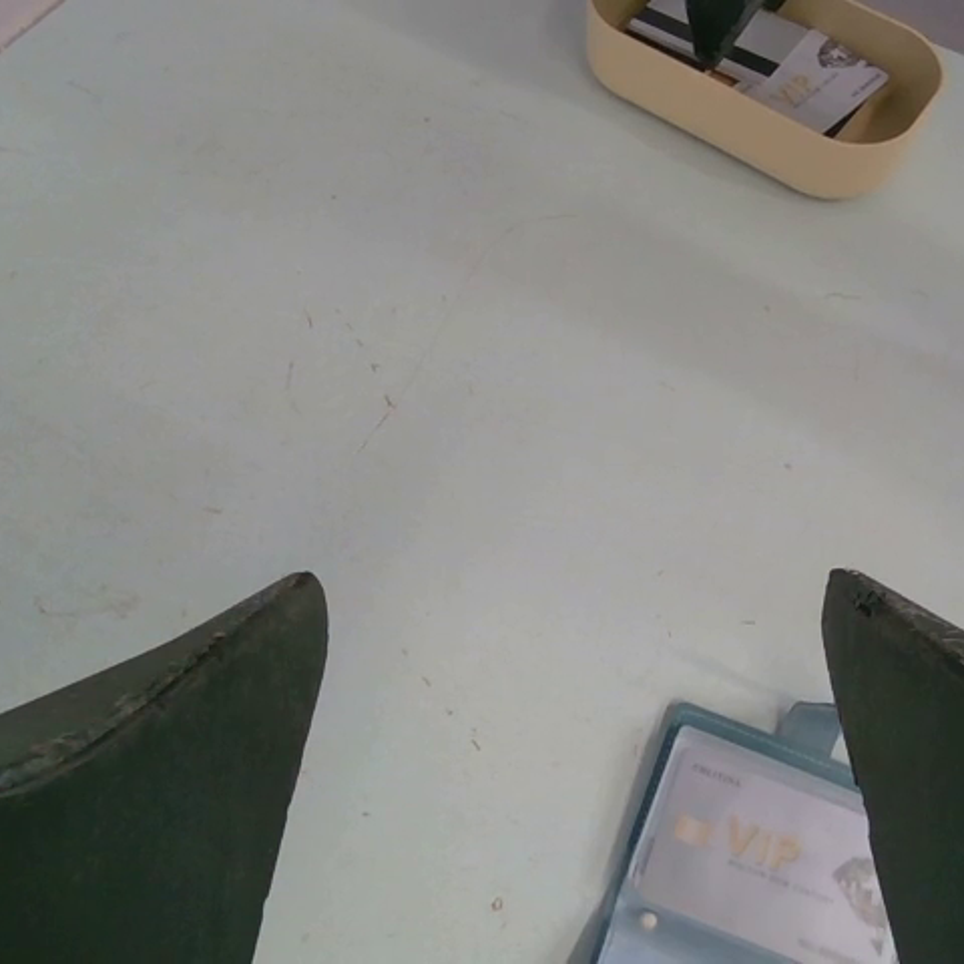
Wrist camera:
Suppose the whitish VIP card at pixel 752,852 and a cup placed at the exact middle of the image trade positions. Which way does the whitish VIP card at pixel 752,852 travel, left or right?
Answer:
left
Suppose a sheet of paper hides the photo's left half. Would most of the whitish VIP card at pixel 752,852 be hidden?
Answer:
no
